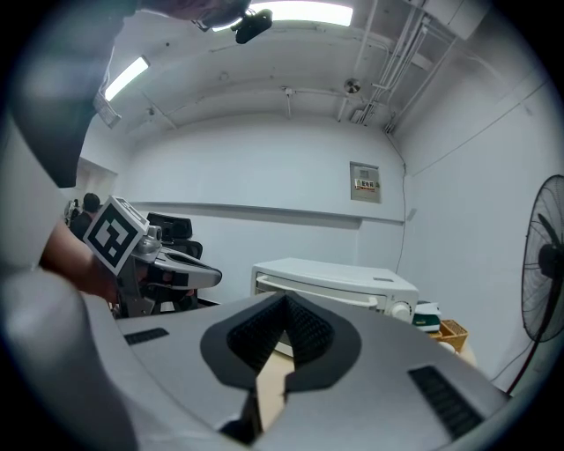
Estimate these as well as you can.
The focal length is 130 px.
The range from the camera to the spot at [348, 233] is 165 cm.
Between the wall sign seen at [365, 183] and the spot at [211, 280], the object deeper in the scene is the wall sign seen at [365, 183].
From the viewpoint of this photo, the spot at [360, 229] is 159 cm away.
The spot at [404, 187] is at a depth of 155 cm.
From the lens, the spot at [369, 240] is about 156 cm away.
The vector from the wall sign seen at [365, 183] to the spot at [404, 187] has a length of 68 cm.
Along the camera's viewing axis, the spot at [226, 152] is 175 cm out.
